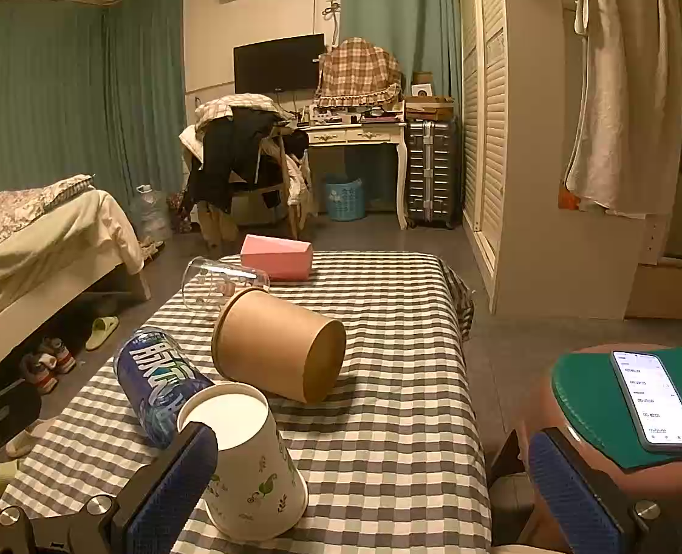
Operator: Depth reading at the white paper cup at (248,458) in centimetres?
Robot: 16.7 centimeters.
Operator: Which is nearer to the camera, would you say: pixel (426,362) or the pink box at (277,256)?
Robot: Pixel (426,362).
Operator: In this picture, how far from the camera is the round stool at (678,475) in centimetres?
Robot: 20.2 centimeters.
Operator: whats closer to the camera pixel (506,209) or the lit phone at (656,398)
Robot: The lit phone at (656,398).
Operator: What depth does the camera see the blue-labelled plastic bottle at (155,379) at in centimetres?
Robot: 23.9 centimeters.
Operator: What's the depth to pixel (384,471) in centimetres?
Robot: 22.5 centimeters.
